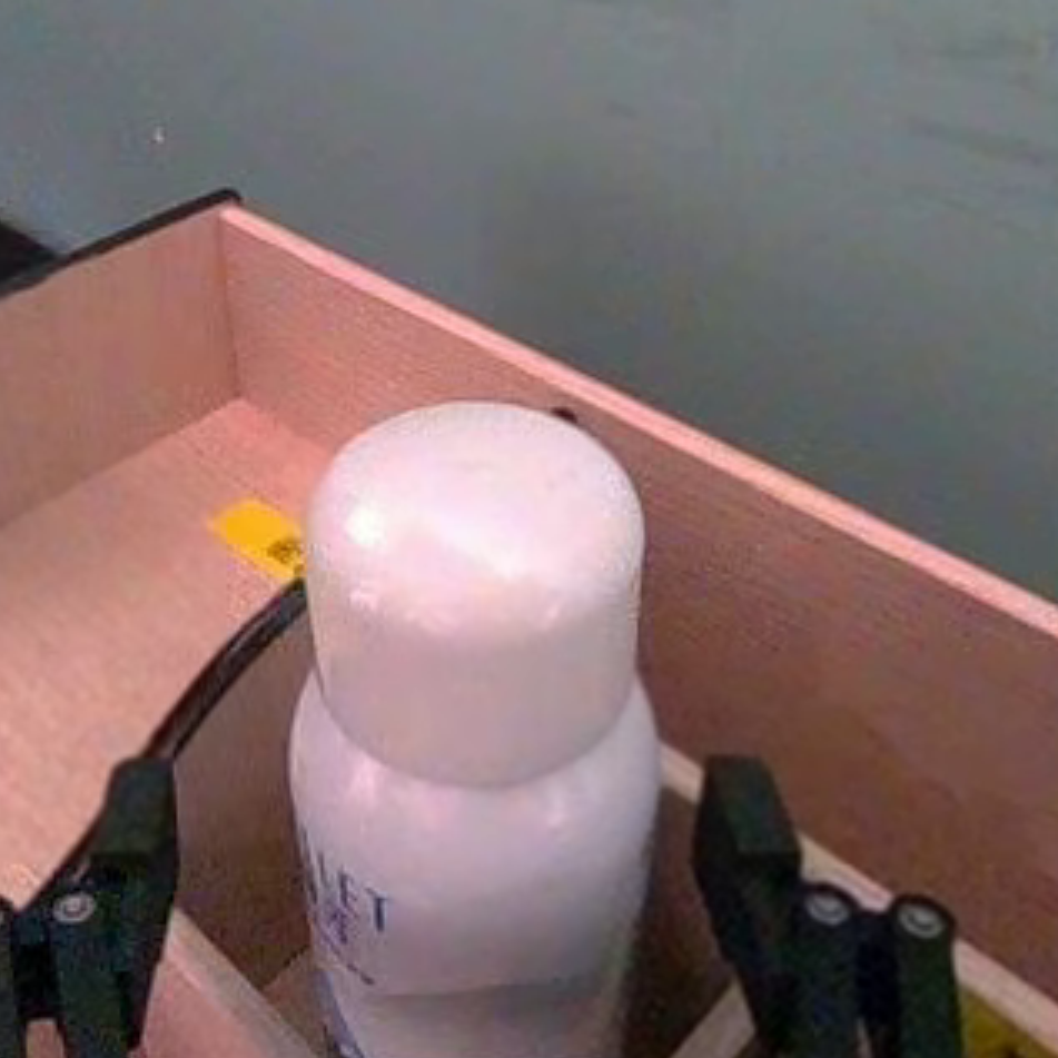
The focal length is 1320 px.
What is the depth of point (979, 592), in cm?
19.7
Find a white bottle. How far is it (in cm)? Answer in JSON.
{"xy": [472, 735], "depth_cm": 13.3}
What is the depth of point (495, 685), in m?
0.128
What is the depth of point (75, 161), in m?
0.548
